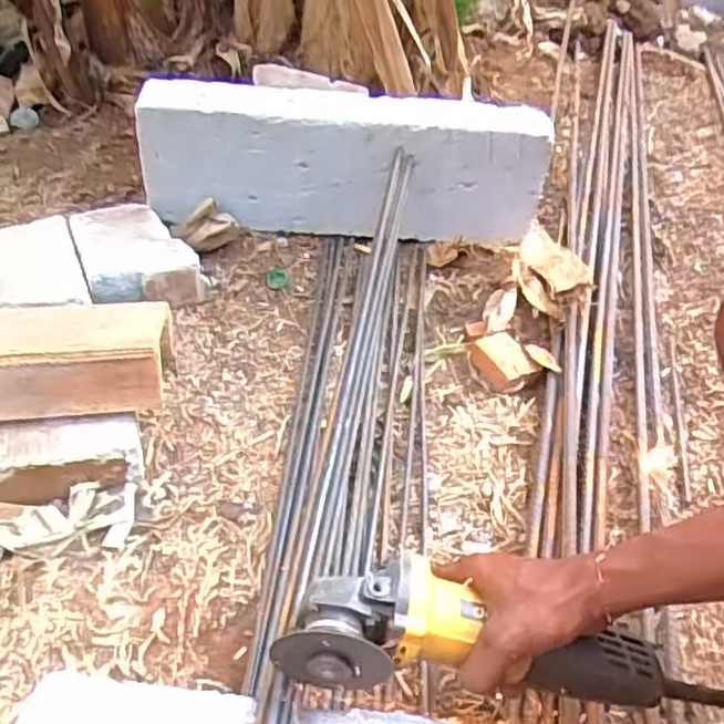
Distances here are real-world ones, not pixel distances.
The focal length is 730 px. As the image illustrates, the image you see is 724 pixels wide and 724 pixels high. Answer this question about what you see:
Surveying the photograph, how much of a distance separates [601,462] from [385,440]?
25.5cm

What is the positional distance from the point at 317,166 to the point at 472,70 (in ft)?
1.973

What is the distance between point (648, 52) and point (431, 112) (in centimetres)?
125.5

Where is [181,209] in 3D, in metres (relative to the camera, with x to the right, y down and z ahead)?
(-0.289, -0.243, 1.161)

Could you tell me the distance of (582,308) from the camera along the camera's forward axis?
0.982 metres

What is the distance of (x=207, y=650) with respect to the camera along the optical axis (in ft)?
2.229

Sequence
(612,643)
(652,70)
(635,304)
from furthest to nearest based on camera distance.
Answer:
(652,70)
(635,304)
(612,643)

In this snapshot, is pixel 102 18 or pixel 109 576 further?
pixel 102 18

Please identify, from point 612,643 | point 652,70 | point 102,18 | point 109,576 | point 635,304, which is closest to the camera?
point 612,643

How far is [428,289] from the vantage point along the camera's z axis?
1.122 m

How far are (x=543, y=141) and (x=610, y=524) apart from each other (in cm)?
58.7

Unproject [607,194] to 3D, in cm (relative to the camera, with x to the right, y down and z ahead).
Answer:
(46.1, -31.5, 136.6)

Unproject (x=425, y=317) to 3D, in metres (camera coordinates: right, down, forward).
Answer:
(0.095, -0.067, 1.082)

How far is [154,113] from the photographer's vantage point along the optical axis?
1.099m

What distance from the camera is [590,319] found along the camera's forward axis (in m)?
0.991

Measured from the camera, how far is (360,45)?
1404 mm

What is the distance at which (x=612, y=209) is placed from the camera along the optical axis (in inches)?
52.41

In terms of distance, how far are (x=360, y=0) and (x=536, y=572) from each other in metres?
1.118

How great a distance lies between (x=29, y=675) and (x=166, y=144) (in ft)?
2.495

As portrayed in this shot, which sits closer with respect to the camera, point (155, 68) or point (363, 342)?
point (363, 342)

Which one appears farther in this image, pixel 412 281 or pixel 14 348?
pixel 412 281

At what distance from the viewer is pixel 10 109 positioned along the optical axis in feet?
5.019

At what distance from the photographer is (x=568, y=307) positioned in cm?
100.1
